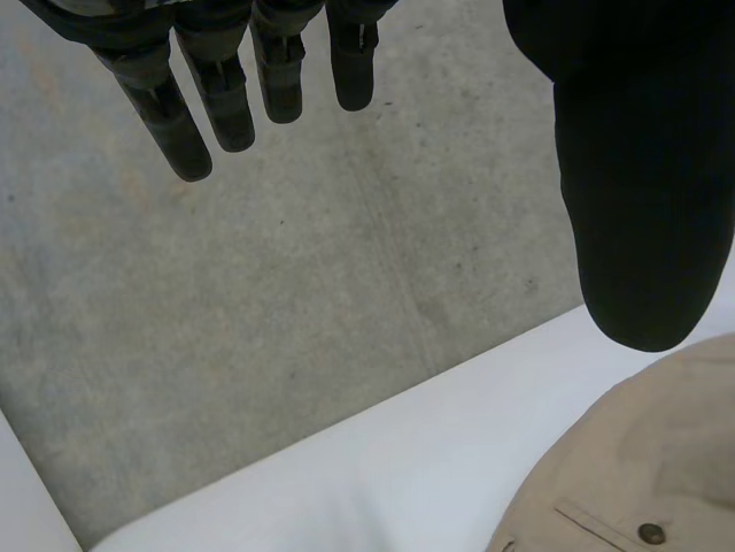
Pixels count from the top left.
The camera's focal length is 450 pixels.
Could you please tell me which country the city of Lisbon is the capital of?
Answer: Lisbon is the capital of Portugal.
closer one? the surface at (596,477) / the surface at (628,380)
Answer: The surface at (596,477).
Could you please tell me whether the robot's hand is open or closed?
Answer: It is open.
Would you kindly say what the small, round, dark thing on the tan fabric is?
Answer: A button or snap.
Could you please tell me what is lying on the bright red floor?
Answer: The floor is grey, not red.
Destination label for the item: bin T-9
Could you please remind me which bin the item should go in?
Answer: Bin T-9
dist the spot @ (643,472) to the surface at (648,375)? Roughly is fine.
Answer: Around 110mm.
How far does the spot @ (643,472) lie from the point of view of this shot? Roughly is fine.
Answer: Around 336mm.
